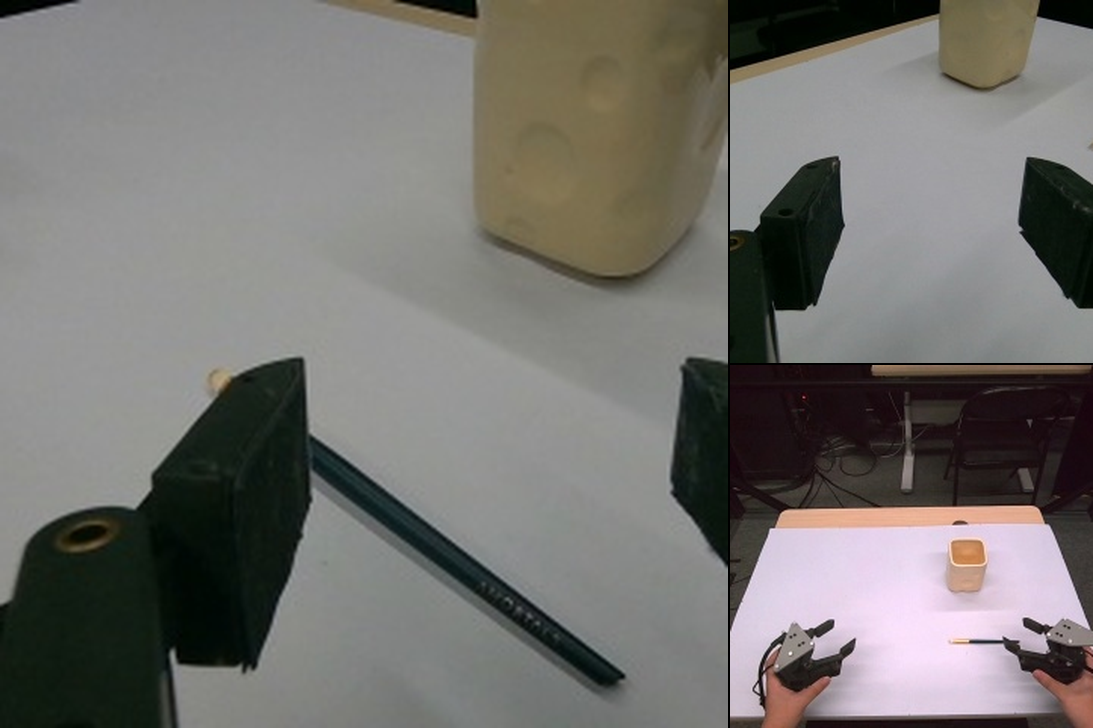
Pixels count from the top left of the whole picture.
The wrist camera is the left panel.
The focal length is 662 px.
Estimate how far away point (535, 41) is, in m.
0.21
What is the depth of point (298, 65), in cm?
45.4
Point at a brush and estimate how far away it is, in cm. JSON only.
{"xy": [462, 565], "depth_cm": 16.5}
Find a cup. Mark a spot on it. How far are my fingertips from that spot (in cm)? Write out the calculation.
Where the fingertips would meet: pixel (487, 401), depth ≈ 11.2 cm
Cup: pixel (605, 128), depth ≈ 21.2 cm
Ahead = object depth − fingertip depth = 21.2 − 11.2 = 10.0 cm
Right of the fingertips ≈ 4.6 cm
Down from the fingertips ≈ -8.2 cm
Straight-line distance = √(ahead² + right² + down²) = √(10.0² + 4.6² + (-8.2)²) = 13.7 cm
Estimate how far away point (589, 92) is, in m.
0.21
